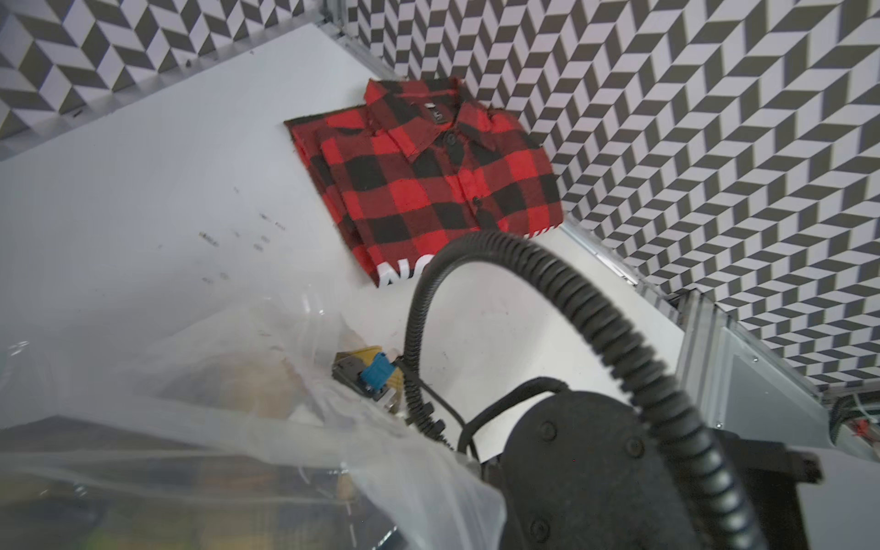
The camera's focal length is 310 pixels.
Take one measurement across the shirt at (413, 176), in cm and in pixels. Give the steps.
Actual span ≈ 27.3 cm
Endpoints: (331, 216), (520, 125)
Span in the image = √((520 − 331)² + (216 − 125)²) = 210 px
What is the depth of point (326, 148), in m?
0.335
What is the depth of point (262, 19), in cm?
39.9
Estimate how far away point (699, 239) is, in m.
0.443
